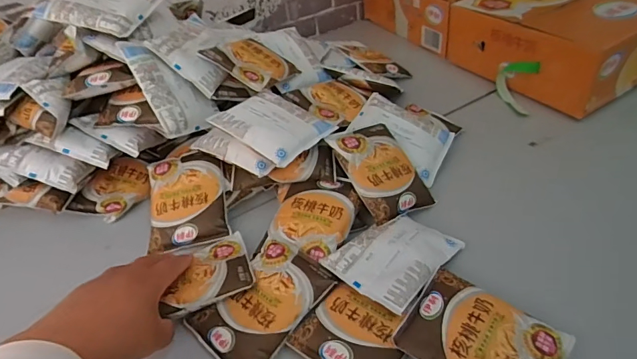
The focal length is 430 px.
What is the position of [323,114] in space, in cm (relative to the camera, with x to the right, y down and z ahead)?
(0.8, -8.5, 55.3)

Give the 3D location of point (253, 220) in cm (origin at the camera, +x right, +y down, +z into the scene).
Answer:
(-8.2, 5.1, 55.0)

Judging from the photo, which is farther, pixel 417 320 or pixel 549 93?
pixel 549 93

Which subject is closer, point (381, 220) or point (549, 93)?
point (381, 220)

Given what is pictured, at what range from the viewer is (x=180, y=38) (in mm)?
568

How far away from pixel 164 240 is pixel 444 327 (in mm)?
330

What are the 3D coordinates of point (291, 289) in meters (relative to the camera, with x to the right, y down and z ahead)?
(-0.025, 0.106, 0.420)

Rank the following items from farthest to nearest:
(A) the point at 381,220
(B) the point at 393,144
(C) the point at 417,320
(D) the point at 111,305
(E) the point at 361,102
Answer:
(E) the point at 361,102
(B) the point at 393,144
(A) the point at 381,220
(C) the point at 417,320
(D) the point at 111,305

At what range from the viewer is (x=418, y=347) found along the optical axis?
373mm

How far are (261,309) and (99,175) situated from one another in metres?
0.328

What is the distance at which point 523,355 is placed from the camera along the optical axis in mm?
355

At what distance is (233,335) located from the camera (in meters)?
0.409

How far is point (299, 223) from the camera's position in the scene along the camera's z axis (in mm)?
485

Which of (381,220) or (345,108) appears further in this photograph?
(345,108)

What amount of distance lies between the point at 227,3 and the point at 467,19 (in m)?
0.439

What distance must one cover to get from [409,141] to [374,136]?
0.056 metres

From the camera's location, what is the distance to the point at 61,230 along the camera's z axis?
55.8cm

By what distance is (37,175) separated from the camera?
53.1 centimetres

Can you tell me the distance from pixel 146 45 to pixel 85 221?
0.776 feet

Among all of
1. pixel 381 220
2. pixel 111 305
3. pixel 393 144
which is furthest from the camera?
pixel 393 144

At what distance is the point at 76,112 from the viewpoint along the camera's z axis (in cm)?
57.9

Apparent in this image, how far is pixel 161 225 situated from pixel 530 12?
25.08 inches

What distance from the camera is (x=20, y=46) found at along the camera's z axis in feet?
1.905
